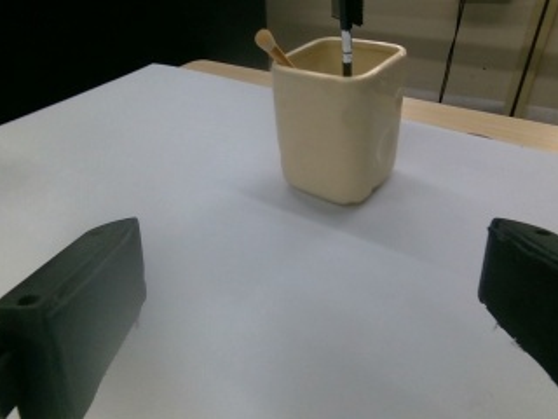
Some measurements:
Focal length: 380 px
Taking point (389, 357) as the reference, point (229, 30) is farther away by 1013 mm.
The z-distance from the camera to point (143, 248) is 298 mm.
As far as I can tell, point (435, 25) is 1303 mm from the camera.
Point (422, 49) has a depth from the camera of 1373 mm.
Relative to the camera, point (326, 255) sits at a depth of 275 mm.
A straight line from point (387, 308) to point (143, 248) would be 188 mm long.
